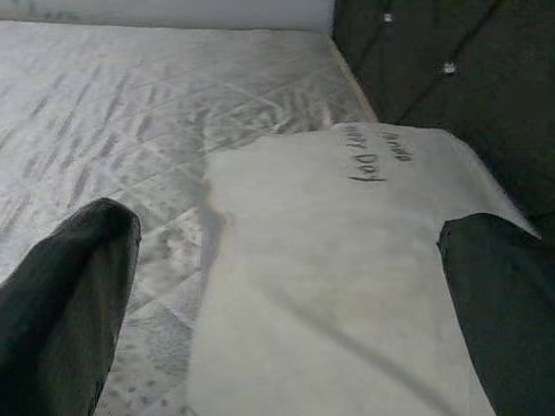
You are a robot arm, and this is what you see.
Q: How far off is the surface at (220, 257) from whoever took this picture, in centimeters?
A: 40.6 centimetres
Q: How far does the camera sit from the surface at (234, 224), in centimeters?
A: 43.1 centimetres
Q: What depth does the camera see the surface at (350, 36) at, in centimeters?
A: 104.4 centimetres
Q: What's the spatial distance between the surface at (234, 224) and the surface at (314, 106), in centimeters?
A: 52.9 centimetres
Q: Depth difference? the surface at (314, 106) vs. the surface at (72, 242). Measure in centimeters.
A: 82.9 centimetres
